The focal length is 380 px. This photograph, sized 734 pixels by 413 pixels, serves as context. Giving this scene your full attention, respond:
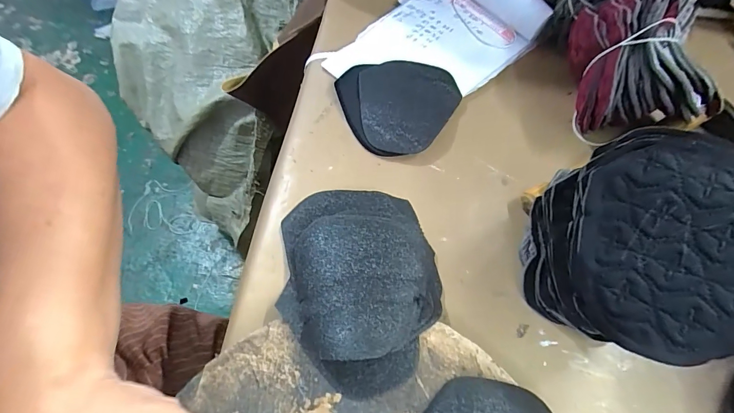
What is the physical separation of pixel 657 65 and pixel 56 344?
43.0cm

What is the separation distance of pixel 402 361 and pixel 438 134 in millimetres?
197

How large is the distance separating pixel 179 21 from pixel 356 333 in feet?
2.491

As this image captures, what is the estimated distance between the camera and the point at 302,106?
15.02 inches

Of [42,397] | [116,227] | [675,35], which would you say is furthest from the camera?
[675,35]

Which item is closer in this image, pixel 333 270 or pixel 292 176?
pixel 333 270

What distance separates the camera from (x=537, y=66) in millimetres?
412

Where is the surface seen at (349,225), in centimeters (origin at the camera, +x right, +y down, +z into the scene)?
(-1.3, 1.5, 29.6)

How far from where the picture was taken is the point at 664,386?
0.859 feet

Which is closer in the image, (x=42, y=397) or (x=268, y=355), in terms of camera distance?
(x=42, y=397)

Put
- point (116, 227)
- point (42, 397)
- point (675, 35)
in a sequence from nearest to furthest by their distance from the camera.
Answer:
point (42, 397), point (116, 227), point (675, 35)

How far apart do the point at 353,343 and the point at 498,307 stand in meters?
0.121

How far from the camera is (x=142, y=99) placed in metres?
0.781

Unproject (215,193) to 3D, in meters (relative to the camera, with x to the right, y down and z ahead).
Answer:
(-0.329, -0.028, 0.830)

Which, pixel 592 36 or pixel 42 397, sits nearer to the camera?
pixel 42 397

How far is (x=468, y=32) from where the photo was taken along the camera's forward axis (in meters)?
0.409

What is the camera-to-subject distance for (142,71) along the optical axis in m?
0.761

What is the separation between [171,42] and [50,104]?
0.605 metres

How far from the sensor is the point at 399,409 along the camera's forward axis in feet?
0.789

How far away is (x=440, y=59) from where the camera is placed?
0.406 metres

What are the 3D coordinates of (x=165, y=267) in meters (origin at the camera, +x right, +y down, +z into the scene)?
(-0.534, 0.161, 1.012)

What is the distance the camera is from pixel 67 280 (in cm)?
20.5

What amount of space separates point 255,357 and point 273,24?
749 millimetres
